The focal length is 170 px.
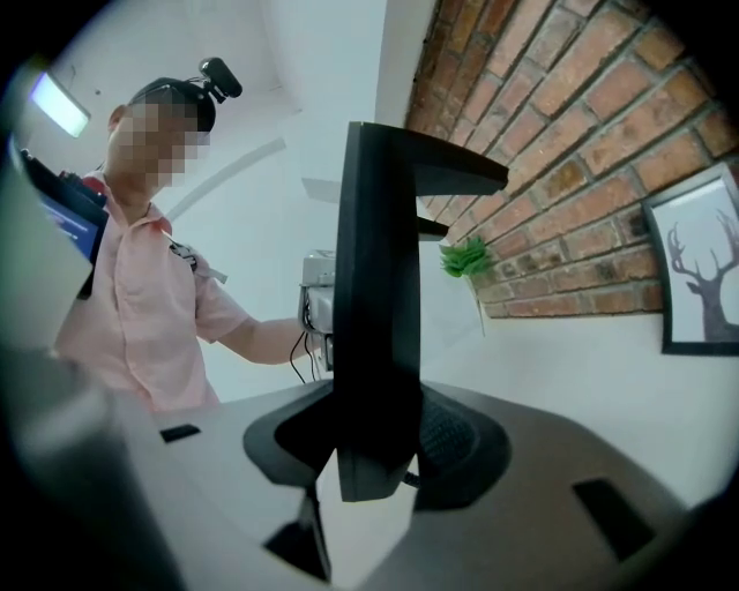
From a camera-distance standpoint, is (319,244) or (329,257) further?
(319,244)

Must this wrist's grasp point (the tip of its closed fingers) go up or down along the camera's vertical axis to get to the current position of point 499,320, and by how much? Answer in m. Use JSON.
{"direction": "down", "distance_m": 0.045}

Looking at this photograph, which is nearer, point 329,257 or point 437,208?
point 329,257

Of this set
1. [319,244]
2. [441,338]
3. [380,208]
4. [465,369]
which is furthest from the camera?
[319,244]

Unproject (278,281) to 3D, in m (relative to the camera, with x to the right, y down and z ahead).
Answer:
(-0.424, -0.044, 0.711)

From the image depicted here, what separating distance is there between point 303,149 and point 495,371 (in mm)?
1140

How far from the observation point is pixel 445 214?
0.542 m

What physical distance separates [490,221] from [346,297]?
0.475 m

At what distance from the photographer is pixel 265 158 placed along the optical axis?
0.808 metres

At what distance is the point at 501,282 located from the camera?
44.3 cm

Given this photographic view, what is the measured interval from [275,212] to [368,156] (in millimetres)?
895

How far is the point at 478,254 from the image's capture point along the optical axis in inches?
16.59

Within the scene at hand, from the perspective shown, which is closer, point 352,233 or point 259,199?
point 352,233

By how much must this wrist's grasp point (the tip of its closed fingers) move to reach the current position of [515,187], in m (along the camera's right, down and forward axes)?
(0.305, -0.272, 0.169)

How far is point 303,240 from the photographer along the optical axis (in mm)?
744

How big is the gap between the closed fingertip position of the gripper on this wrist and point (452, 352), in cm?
54.2

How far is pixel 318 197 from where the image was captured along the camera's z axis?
0.763 meters

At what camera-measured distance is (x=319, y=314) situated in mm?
182

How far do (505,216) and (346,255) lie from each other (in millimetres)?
440

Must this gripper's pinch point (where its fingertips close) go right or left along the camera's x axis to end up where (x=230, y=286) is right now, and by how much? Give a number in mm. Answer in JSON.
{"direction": "left", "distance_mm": 687}

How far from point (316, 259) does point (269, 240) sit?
2.365 ft

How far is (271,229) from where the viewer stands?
747mm

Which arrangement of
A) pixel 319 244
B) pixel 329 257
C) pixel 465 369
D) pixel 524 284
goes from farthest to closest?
pixel 319 244
pixel 465 369
pixel 524 284
pixel 329 257

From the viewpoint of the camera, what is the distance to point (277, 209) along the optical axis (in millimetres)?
764

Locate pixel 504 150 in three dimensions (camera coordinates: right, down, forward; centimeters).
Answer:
(26.6, -29.0, 24.9)

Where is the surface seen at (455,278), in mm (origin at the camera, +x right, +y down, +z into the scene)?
(289, -44, 590)

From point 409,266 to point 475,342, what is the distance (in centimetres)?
56.8
